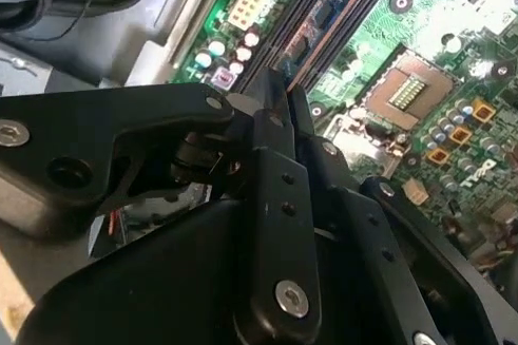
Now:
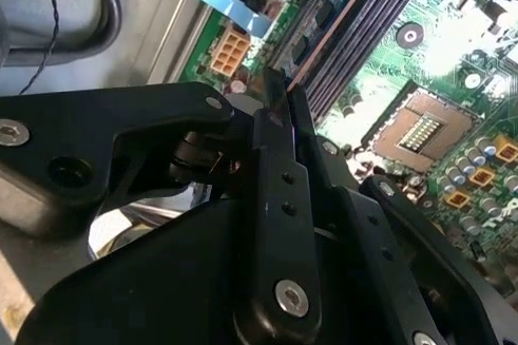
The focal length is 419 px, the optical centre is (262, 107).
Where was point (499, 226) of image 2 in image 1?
[475, 185]
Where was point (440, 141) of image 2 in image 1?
[424, 101]
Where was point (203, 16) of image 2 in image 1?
out of view
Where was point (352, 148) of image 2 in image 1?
[347, 105]
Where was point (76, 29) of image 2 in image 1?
out of view
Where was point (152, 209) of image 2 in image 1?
hidden
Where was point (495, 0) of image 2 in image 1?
out of view
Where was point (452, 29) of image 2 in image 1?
out of view
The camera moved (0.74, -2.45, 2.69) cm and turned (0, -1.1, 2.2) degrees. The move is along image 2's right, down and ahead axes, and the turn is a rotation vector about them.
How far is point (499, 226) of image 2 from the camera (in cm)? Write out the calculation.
In image 1: (475, 185)
Lens distortion: small
Corrected for the turn = (475, 185) rotated by (0, 1.1, -2.2) degrees = (488, 177)
Shift in y = 177 - 226 = -49 px
Pixels from centre = 177 - 107 = 70 px
Depth = (focal length · move down - pixels from centre · move ahead) / shift = (419 · (-2.45) - 70 · 2.69) / (-49) = (-1026.55 - 188.3) / (-49) = -1214.85 / (-49) = 24.8 cm
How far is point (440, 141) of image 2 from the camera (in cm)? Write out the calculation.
In image 1: (424, 101)
Lens distortion: small
Corrected for the turn = (424, 101) rotated by (0, 1.1, -2.2) degrees = (433, 95)
Shift in y = 95 - 141 = -46 px
Pixels from centre = 95 - 107 = -12 px
Depth = (focal length · move down - pixels from centre · move ahead) / shift = (419 · (-2.45) - (-12) · 2.69) / (-46) = (-1026.55 - (-32.28)) / (-46) = -994.27 / (-46) = 21.6 cm
